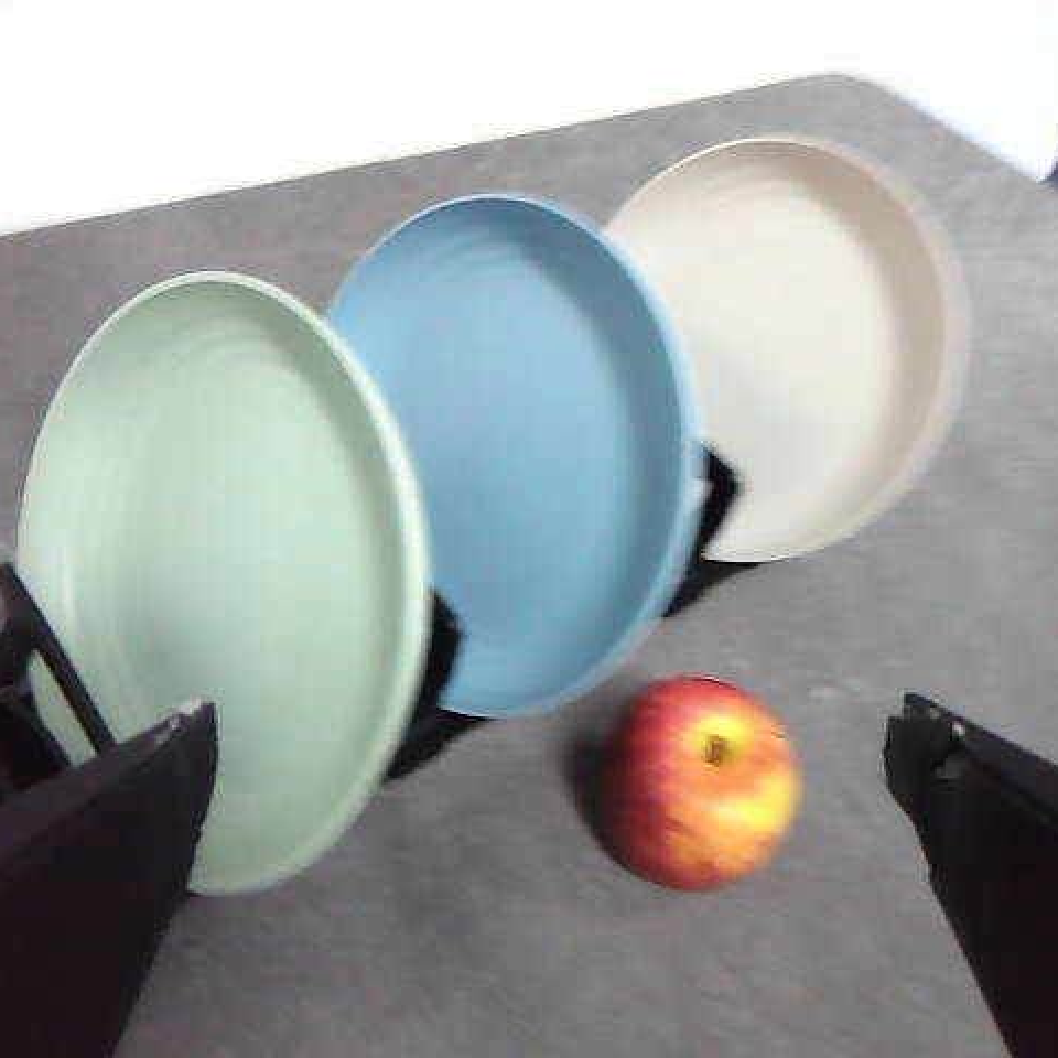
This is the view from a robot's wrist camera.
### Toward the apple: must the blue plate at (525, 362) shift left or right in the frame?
Right

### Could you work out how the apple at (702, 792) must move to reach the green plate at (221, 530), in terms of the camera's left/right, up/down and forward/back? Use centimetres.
17 cm left; 9 cm up; 1 cm forward

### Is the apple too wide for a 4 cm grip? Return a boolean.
True

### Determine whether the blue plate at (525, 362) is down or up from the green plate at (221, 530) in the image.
Up

